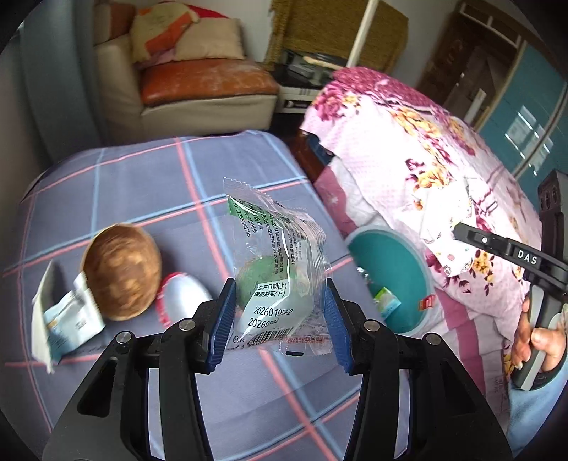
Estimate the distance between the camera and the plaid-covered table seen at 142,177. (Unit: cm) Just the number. 29.4
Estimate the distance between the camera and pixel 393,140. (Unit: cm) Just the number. 45.3
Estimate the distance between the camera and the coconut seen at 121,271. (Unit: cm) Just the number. 20.9
